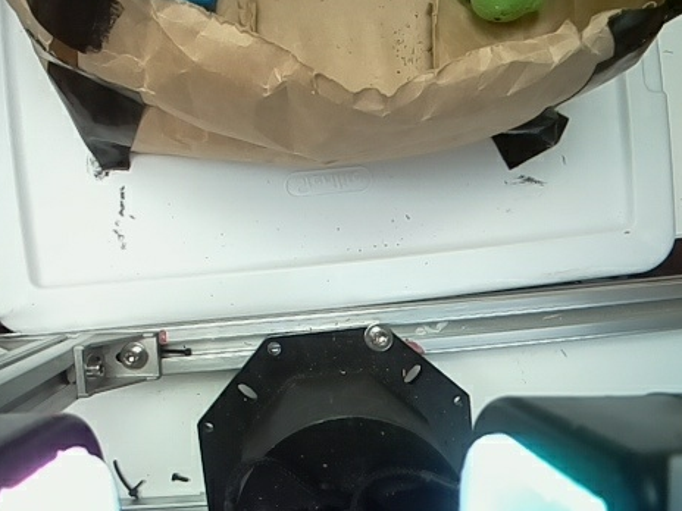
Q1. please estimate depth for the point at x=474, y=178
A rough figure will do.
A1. 32 cm.

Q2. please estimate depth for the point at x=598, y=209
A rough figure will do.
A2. 33 cm.

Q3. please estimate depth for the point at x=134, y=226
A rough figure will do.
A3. 29 cm.

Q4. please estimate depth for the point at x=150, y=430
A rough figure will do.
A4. 31 cm.

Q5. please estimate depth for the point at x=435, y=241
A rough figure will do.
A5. 32 cm.

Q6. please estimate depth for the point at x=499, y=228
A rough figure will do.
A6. 32 cm.

